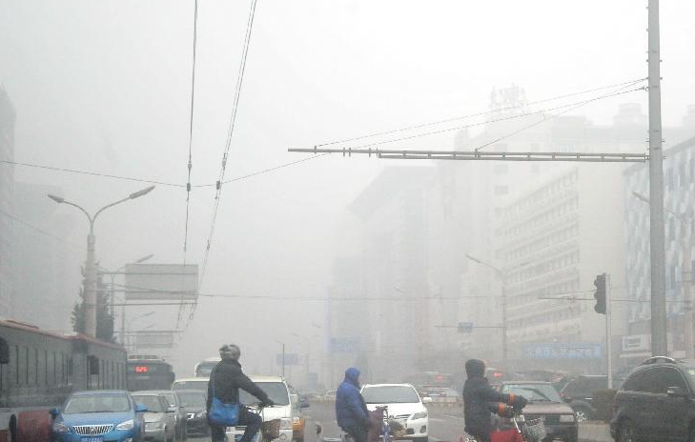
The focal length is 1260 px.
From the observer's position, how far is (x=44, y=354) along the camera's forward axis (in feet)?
99.4

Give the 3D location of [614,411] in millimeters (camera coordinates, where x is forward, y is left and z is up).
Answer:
(21219, -4492, -3216)

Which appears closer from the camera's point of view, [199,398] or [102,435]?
[102,435]

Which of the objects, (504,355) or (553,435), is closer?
(553,435)

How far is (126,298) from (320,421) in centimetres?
2246

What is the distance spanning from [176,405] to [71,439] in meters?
7.97

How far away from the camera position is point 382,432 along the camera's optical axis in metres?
18.4

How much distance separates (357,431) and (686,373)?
536 centimetres

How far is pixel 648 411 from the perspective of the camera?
1960 centimetres

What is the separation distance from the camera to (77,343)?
3589 cm

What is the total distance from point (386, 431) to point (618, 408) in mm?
4816

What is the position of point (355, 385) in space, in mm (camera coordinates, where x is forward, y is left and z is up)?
(17725, -107, -2308)

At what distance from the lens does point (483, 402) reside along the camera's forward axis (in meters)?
14.7

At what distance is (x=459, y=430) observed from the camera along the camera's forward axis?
36479 millimetres

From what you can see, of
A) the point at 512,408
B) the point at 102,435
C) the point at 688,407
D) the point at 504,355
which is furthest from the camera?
the point at 504,355

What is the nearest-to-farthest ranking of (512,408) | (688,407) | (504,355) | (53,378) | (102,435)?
(512,408) → (688,407) → (102,435) → (53,378) → (504,355)

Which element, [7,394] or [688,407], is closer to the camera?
[688,407]

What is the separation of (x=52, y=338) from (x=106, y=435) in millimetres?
7611

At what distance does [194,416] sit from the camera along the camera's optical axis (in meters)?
36.0

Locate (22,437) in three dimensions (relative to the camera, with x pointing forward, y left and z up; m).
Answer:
(26.34, 6.77, -4.52)

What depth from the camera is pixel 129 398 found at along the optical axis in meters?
26.1

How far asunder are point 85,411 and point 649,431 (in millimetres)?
11766

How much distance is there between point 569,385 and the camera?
45.5 metres
